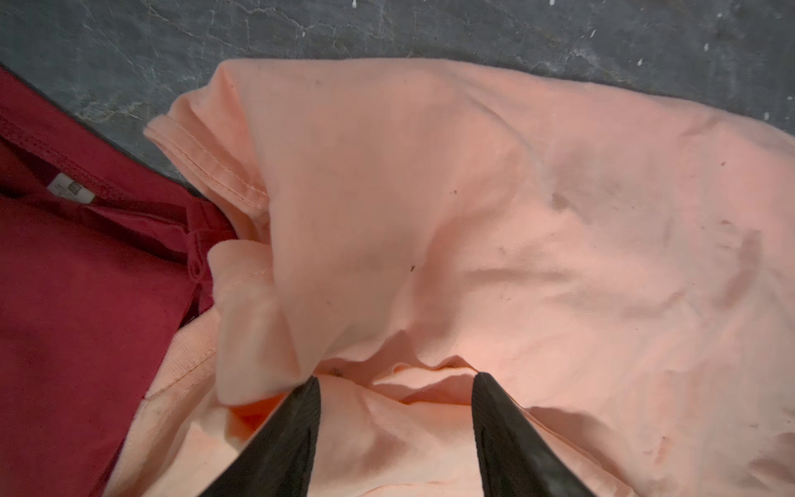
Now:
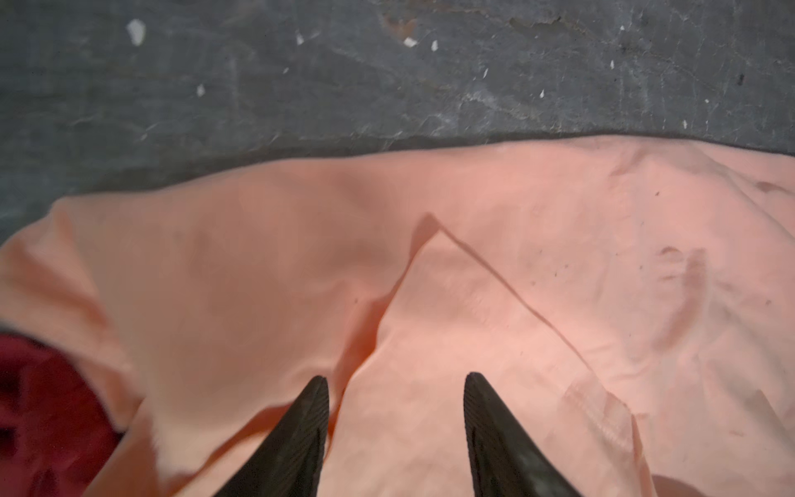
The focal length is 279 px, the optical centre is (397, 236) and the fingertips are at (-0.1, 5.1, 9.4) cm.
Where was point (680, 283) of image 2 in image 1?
[736, 255]
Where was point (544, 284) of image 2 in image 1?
[624, 212]
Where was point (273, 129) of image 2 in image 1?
[408, 48]
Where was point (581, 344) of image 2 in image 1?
[655, 279]
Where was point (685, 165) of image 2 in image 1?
[755, 138]
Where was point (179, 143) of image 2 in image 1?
[331, 44]
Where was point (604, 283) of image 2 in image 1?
[671, 229]
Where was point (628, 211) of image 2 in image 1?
[694, 171]
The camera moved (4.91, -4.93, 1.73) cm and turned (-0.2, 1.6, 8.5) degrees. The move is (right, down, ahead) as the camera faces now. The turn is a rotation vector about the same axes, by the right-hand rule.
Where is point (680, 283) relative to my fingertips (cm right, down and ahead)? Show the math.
In image 1: (736, 255)
Lens distortion: small
With the camera's turn undone = (736, 255) rotated by (0.2, -1.6, -8.5) degrees = (716, 205)
Shift in y = 205 - 283 = -78 px
Pixels from centre = 205 - 236 = -31 px
Depth = (focal length * move down - pixels from centre * move ahead) / shift = (279 * (-4.93) - (-31) * 1.73) / (-78) = (-1375.47 - (-53.63)) / (-78) = -1321.84 / (-78) = 16.9 cm
Right of the camera ~ 17.2 cm
Down from the camera ~ 2.7 cm
From the fingertips = (right, down, depth) - fingertips = (17.2, 2.7, 16.9) - (-0.1, 5.1, 9.4) = (17.3, -2.4, 7.5) cm
Between the fingers? no
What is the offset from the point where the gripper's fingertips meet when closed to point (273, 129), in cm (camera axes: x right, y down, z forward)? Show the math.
In image 1: (408, 48)
Lens distortion: small
With the camera's turn undone = (408, 48) rotated by (0.2, -1.6, -8.5) degrees = (372, 47)
Shift in x = 372 - 273 = 99 px
Pixels from centre = 372 - 397 = -25 px
Depth = (focal length * move right - pixels from centre * move ahead) / shift = (279 * 4.91 - (-25) * 1.73) / 99 = (1369.89 - (-43.25)) / 99 = 1413.14 / 99 = 14.3 cm
Right of the camera ~ -6.3 cm
Down from the camera ~ -5.1 cm
From the fingertips = (right, down, depth) - fingertips = (-6.3, -5.1, 14.3) - (-0.1, 5.1, 9.4) = (-6.2, -10.2, 4.9) cm
Between the fingers? no
